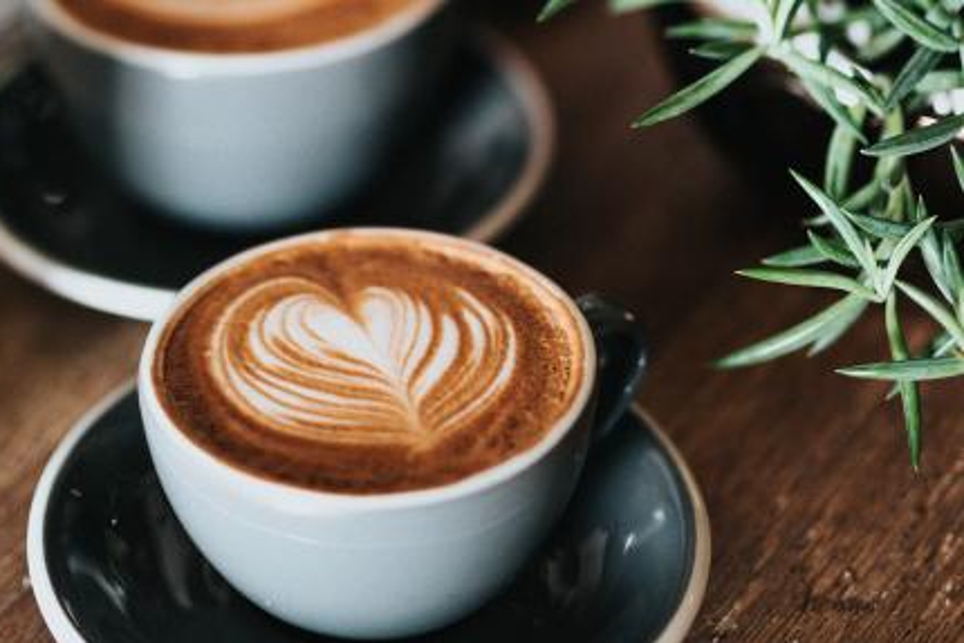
dist the white cup lip @ (366, 500) to the saucer rim @ (162, 296) in m? Roughly is fine. about 0.13 metres
dist the coffee cup @ (379, 422) to the black saucer @ (160, 252) in m? Roughly is fine. about 0.15 metres
dist point (619, 617) to point (404, 464) in m? Roughly is fine. about 0.06 metres
